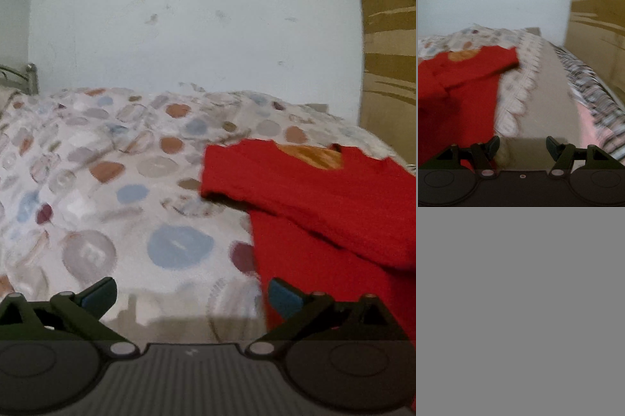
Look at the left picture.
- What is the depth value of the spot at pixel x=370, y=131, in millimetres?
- That's 1230 mm.
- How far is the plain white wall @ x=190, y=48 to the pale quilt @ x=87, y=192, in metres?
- They're about 1.290 m apart.
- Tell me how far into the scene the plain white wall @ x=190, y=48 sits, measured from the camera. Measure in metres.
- Depth: 1.208 m.
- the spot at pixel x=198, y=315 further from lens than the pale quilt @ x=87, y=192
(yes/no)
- no
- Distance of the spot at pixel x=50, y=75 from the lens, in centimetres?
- That's 123.1 cm.
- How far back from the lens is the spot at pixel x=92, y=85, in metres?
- I'd estimate 1.304 m.
